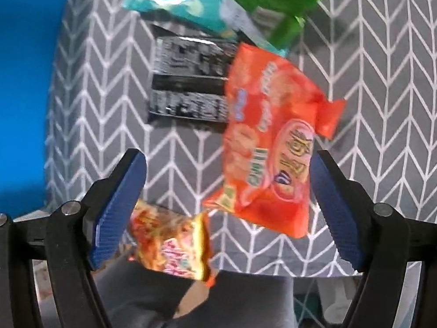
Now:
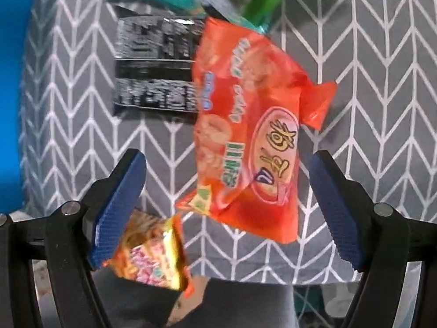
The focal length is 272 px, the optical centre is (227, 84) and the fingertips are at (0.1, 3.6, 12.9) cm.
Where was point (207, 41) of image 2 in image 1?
[240, 63]
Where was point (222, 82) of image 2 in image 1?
[253, 98]
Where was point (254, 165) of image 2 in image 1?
[274, 168]
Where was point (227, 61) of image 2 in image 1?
[257, 81]
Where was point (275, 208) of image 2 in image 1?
[291, 206]
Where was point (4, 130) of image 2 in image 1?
[32, 132]
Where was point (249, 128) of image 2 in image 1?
[272, 136]
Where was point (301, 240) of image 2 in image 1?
[311, 236]
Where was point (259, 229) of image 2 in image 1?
[275, 224]
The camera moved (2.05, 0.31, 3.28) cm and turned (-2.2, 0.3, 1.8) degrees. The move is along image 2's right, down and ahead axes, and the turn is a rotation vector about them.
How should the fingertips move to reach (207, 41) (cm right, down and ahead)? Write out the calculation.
Same point in image 1: (240, 63)
Lens distortion: small
Corrected for the turn = (240, 63) rotated by (2.2, -0.3, -1.8) degrees = (238, 52)
Shift in x = 238 - 207 = 31 px
Pixels from centre = 238 - 227 = 11 px
Depth = (focal length * move right - pixels from centre * move ahead) / shift = (272 * 2.05 - 11 * 3.28) / 31 = (557.6 - 36.08) / 31 = 521.52 / 31 = 16.8 cm
Right of the camera = (x - centre x) * depth / focal length = (207 - 227) * 16.8 / 272 = -1.2 cm
Down from the camera = (y - centre y) * depth / focal length = (41 - 84) * 16.8 / 272 = -2.7 cm
From the fingertips = (right, down, depth) - fingertips = (-1.2, -2.7, 16.8) - (0.1, 3.6, 12.9) = (-1.3, -6.3, 3.9) cm
Is that point where the fingertips would close? no
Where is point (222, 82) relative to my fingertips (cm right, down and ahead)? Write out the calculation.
Same point in image 1: (253, 98)
Lens distortion: small
Corrected for the turn = (253, 98) rotated by (2.2, -0.3, -1.8) degrees = (252, 87)
Shift in x = 252 - 222 = 30 px
Pixels from centre = 252 - 227 = 25 px
Depth = (focal length * move right - pixels from centre * move ahead) / shift = (272 * 2.05 - 25 * 3.28) / 30 = (557.6 - 82) / 30 = 475.6 / 30 = 15.9 cm
Right of the camera = (x - centre x) * depth / focal length = (222 - 227) * 15.9 / 272 = -0.3 cm
Down from the camera = (y - centre y) * depth / focal length = (82 - 84) * 15.9 / 272 = -0.1 cm
From the fingertips = (right, down, depth) - fingertips = (-0.3, -0.1, 15.9) - (0.1, 3.6, 12.9) = (-0.4, -3.7, 3.0) cm
Is that point where the fingertips would close? no
